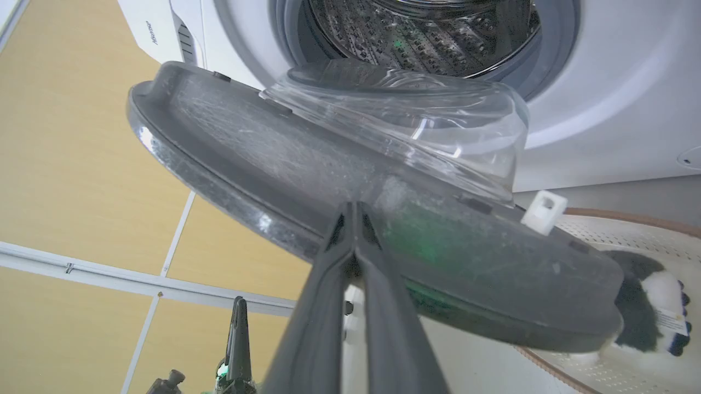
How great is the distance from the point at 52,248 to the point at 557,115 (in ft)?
4.441

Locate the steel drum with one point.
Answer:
(421,32)

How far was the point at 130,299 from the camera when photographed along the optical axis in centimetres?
92.9

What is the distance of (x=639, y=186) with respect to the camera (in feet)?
1.456

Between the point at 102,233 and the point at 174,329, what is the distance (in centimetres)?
42.8

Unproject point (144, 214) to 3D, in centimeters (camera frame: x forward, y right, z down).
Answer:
(92.1, -70.8, 7.0)

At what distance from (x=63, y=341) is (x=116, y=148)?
66.0 centimetres

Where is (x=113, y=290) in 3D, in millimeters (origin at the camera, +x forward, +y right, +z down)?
(906, -816, 332)

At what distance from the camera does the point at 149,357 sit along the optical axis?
3.118 feet

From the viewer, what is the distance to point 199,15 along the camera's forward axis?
0.332m

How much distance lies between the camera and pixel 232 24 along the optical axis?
0.336 metres

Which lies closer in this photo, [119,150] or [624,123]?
[624,123]

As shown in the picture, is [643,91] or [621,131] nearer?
[643,91]

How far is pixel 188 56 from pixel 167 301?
940 millimetres

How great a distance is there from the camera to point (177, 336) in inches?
39.27

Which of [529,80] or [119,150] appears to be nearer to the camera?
[529,80]

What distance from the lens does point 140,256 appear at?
3.070 ft

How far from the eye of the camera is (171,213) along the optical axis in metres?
0.947
